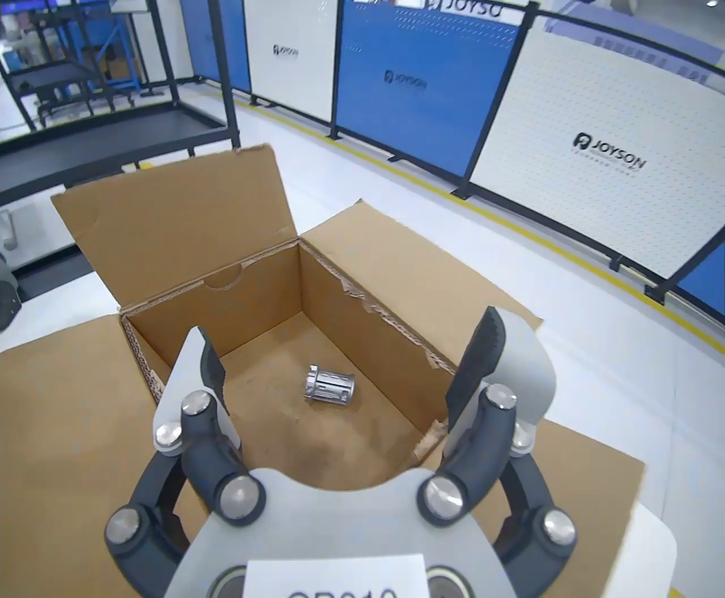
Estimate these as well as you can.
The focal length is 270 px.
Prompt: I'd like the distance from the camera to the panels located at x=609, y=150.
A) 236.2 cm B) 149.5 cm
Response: B)

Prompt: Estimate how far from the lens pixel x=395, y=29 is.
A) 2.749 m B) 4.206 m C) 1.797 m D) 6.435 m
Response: C)

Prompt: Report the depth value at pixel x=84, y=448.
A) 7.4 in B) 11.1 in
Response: A)

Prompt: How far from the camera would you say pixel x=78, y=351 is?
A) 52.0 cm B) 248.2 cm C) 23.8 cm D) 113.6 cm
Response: C)

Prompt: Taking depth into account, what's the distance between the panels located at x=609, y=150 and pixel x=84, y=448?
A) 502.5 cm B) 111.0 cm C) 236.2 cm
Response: C)

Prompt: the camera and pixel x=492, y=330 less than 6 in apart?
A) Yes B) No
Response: A)

